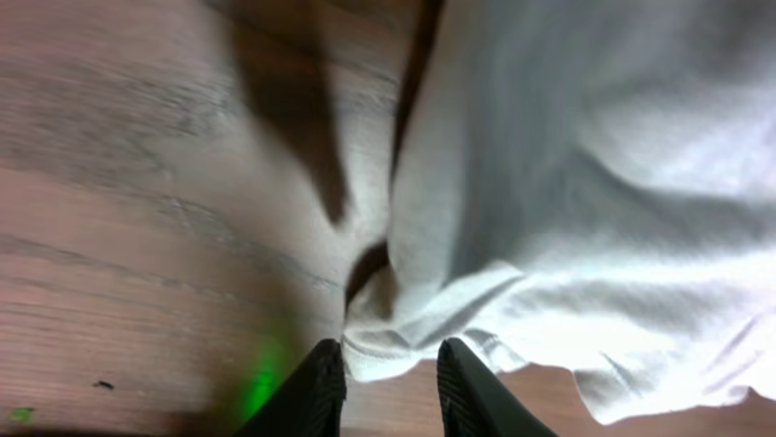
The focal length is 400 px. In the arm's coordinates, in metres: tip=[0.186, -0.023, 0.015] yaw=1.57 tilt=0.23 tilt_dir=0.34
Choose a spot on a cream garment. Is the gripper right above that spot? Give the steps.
Cream garment: pixel (583, 236)
Where the gripper would land: (380, 272)
Gap right in the image ≈ 0.055 m
Gap up in the image ≈ 0.016 m
Image right, in the arm's axes = (cos(yaw), sin(yaw)) = (cos(1.57), sin(1.57)) = (0.001, 1.000)
Image up, in the arm's axes = (-sin(yaw), cos(yaw)) = (-1.000, 0.001)
Move = gap right * image right + gap up * image up = 0.055 * (0.001, 1.000) + 0.016 * (-1.000, 0.001) = (-0.016, 0.055) m
New position = tip + move = (0.186, -0.023) + (-0.016, 0.055) = (0.170, 0.032) m
Length of the move = sqrt((-0.016)^2 + 0.055^2) = 0.057 m
Lined up (within 0.02 m)? 0.057 >= 0.02, so no
